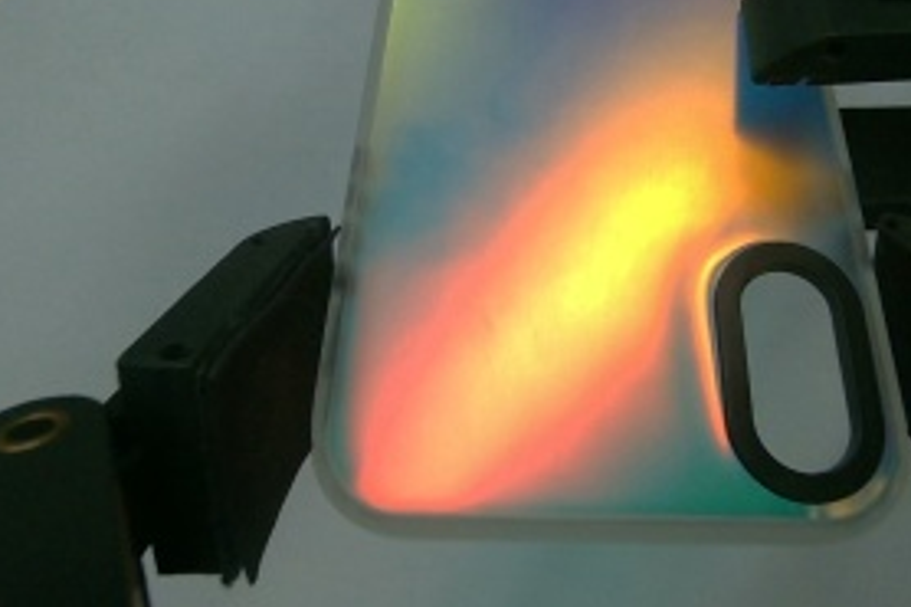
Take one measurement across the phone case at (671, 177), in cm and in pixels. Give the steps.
Real size ~ 6.4 cm
Edges: (355, 177), (847, 177)
Size in the image = 847 - 355 = 492 px
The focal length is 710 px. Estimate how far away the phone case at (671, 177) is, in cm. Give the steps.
Distance = focal length * real size / size in the image = 710 * 6.4 / 492 = 9.2 cm
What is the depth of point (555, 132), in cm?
9.6
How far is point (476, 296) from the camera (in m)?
0.087
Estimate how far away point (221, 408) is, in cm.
6.5
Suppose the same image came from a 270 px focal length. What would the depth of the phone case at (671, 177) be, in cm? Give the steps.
Distance = focal length * real size / size in the image = 270 * 6.4 / 492 = 3.5 cm
